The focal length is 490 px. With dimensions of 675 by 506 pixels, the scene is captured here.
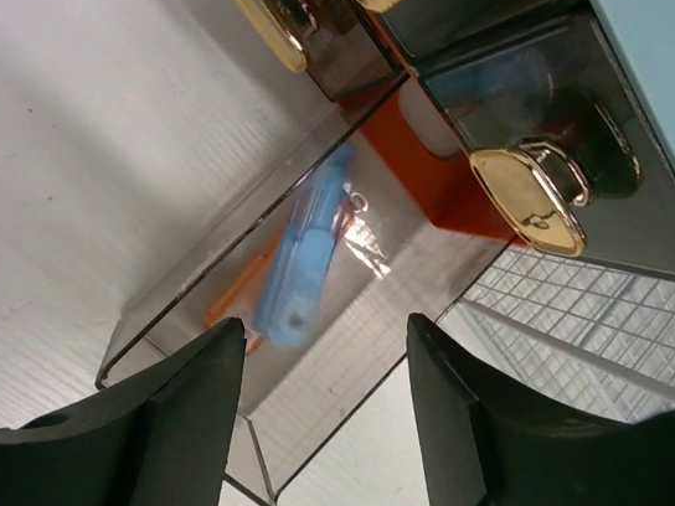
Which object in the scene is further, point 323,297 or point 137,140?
point 323,297

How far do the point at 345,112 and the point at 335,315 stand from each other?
97 millimetres

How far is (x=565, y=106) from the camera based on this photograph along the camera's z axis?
0.116 m

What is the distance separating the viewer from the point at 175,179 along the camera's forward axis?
0.208 m

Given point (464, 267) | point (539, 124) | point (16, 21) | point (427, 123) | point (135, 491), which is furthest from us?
point (464, 267)

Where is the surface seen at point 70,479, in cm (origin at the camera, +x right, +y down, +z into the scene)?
(-3.0, 2.5, 5.4)

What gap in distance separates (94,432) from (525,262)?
0.799 feet

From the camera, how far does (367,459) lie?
0.263 meters

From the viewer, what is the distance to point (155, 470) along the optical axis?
7.8 cm

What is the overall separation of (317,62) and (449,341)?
128 mm

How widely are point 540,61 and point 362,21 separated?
6.0 cm

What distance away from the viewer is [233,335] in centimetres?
13.2

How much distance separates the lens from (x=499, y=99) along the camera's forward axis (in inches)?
5.18

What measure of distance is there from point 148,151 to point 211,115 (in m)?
0.030

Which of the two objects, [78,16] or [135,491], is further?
[78,16]

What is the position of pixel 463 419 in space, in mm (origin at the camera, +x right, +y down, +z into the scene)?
(20, 27, 78)

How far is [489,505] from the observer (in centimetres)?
6.6

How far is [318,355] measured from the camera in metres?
0.244

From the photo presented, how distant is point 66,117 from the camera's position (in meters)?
0.191

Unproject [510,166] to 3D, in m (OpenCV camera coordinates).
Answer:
(0.045, -0.023, 0.128)

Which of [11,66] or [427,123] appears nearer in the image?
[11,66]

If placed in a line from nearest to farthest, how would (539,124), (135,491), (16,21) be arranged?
(135,491), (539,124), (16,21)

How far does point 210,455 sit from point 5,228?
0.140 m
